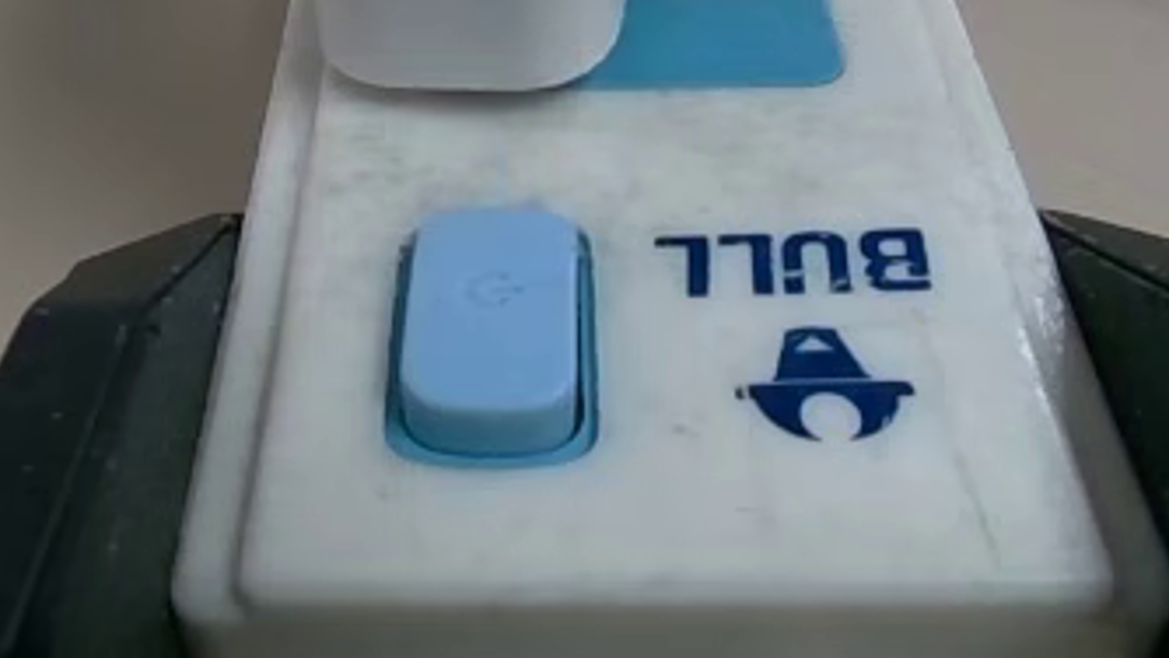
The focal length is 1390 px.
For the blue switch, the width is 0.5 in.
